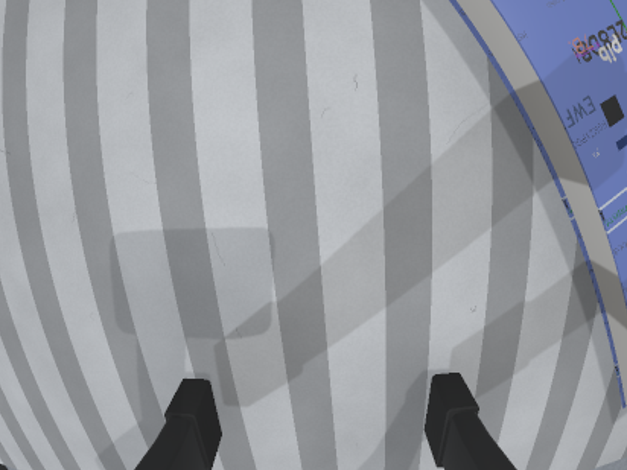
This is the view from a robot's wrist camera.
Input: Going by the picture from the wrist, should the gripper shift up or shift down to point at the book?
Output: up
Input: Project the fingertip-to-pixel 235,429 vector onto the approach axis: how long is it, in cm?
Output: roughly 0.8 cm
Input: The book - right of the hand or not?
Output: yes
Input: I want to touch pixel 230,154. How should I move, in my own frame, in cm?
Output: left: 2.5 cm / up: 7.9 cm / forward: 0.9 cm
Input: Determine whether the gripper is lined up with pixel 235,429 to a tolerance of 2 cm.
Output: no
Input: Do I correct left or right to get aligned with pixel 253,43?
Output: left
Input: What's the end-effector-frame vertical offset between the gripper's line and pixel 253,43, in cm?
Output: up: 11.0 cm
